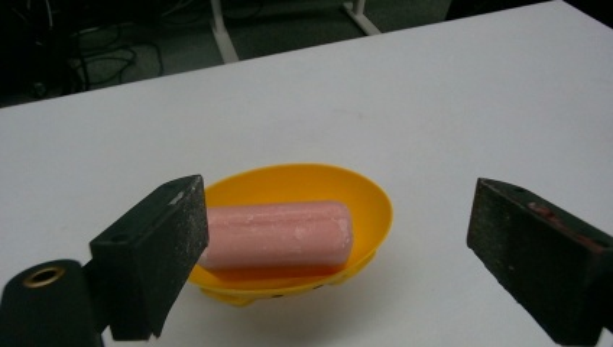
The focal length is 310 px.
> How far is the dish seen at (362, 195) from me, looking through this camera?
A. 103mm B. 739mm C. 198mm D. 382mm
C. 198mm
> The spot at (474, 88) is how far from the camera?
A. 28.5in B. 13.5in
B. 13.5in
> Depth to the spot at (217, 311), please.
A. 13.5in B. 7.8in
B. 7.8in
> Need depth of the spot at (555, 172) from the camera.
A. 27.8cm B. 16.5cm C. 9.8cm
A. 27.8cm
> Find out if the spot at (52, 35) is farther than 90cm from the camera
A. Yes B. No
A. Yes
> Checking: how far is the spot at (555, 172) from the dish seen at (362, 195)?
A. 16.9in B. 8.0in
B. 8.0in
